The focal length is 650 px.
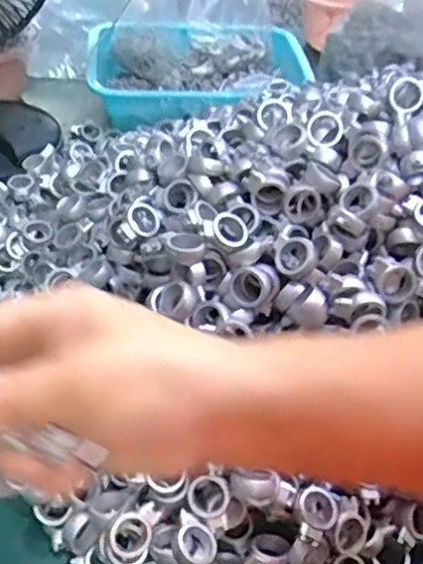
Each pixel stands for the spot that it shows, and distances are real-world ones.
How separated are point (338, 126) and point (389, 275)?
12.0 cm

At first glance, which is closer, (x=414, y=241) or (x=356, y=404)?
(x=356, y=404)

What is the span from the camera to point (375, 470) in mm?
280

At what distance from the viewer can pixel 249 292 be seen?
433 mm

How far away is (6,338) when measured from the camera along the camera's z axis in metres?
0.243

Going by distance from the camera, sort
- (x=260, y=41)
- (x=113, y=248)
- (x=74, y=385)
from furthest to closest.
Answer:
1. (x=260, y=41)
2. (x=113, y=248)
3. (x=74, y=385)

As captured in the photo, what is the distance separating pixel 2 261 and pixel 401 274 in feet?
1.120

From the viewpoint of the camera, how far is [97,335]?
24.0 centimetres

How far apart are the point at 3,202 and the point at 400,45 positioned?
0.423 metres

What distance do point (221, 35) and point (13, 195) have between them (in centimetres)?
35.1

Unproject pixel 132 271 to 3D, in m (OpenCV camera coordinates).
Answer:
(-0.056, -0.007, 0.457)

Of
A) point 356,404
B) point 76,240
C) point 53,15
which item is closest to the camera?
point 356,404

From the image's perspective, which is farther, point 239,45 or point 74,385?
point 239,45

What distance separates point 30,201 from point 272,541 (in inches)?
14.93

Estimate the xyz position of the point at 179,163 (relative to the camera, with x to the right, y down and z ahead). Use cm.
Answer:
(-2.4, -8.7, 47.7)

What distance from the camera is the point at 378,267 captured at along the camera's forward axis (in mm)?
408

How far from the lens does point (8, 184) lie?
0.619 m

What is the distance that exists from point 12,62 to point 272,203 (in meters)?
0.436

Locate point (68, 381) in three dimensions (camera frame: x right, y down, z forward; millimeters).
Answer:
(-51, 35, 227)

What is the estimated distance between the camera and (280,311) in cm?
42.8

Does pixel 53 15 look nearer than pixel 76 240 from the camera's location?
No

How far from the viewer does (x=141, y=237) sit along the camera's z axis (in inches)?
17.43

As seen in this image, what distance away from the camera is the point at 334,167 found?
44.9 cm
